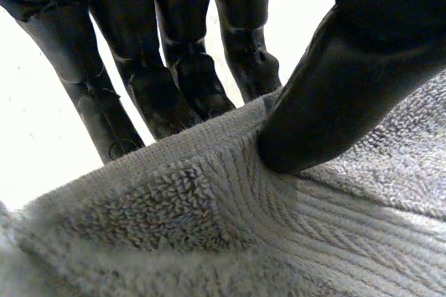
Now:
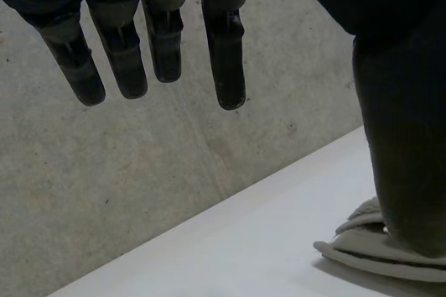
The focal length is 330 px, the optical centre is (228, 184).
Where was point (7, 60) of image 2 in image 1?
out of view
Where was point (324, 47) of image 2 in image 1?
out of view
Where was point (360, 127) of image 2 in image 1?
hidden
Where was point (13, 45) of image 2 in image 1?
out of view
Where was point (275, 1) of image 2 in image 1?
out of view
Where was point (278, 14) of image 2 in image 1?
out of view
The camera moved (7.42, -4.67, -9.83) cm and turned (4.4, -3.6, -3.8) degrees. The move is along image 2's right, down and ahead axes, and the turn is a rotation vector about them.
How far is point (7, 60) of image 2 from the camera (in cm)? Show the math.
Match in image 1: out of view, so can't triangulate
Depth by eye ≈ 52.0 cm
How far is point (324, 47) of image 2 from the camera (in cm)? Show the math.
Match in image 1: out of view, so can't triangulate
Depth by eye ≈ 77.4 cm
